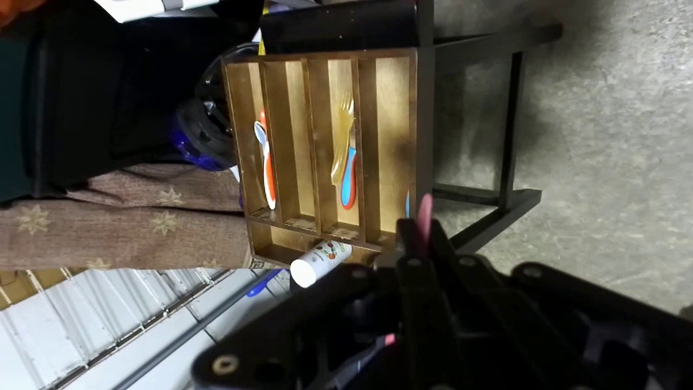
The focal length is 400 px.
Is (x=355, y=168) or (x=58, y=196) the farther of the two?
(x=58, y=196)

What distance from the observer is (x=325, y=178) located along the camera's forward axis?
1.798 feet

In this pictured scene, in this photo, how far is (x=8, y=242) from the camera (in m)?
1.006

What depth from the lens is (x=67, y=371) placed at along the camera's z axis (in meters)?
1.114

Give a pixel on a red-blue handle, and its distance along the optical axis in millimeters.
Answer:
[348,181], 525 millimeters

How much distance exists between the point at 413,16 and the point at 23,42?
0.765 m

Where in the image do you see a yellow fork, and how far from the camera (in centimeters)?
[342,141], 52.0 centimeters

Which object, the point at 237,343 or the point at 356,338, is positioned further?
the point at 356,338

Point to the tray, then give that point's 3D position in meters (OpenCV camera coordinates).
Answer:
(336, 54), at (-0.016, -0.168, 0.465)

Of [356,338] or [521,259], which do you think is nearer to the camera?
[356,338]

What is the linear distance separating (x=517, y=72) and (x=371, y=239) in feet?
1.719

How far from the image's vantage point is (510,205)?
91.1 cm

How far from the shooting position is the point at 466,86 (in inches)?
42.81

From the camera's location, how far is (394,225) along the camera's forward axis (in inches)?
20.68

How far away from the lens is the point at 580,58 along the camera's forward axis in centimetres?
93.6

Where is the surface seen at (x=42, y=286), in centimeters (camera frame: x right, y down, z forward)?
(-93.7, 27.1, 121.3)

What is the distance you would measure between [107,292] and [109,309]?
58mm

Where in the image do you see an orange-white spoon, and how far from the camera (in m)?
(269, 176), 0.591 m

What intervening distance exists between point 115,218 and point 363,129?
3.230 ft

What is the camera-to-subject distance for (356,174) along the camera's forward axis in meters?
0.500

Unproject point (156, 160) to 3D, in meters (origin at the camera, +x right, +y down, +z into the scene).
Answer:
(-0.627, -0.121, 1.288)
